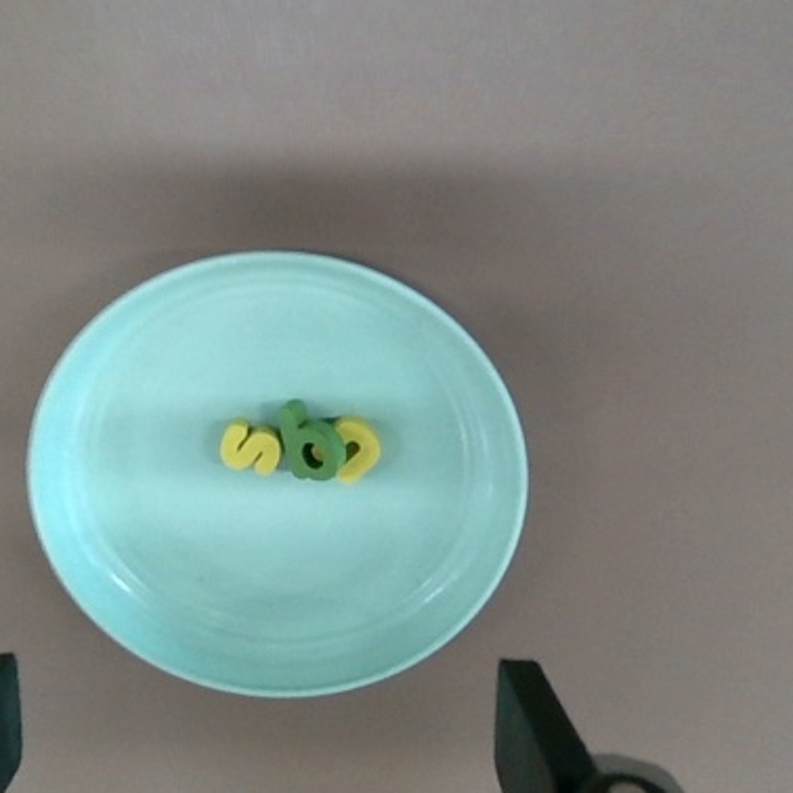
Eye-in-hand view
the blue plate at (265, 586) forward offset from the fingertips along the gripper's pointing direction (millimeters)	194
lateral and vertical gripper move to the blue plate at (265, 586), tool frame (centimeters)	1.2 left, 5.3 down
